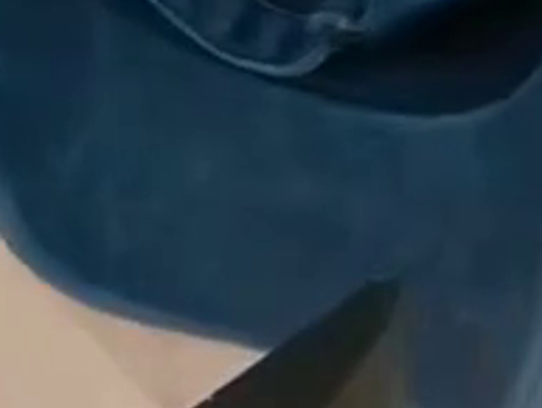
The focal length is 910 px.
(1) how far is pixel (x=46, y=170) from pixel (x=282, y=237) in real life
[cm] No need to be exact.
Solution: 5cm
(2) Which lies at a shorter distance from the camera: pixel (x=431, y=367) or pixel (x=46, y=170)?
Solution: pixel (x=431, y=367)
(3) I want the depth gap: how far behind pixel (x=388, y=347) is pixel (x=282, y=237)? [cm] No need to be exact.
Solution: 12cm
(4) Please report the distance between the lens and pixel (x=49, y=243). [cm] No need to be exact.
Solution: 23cm
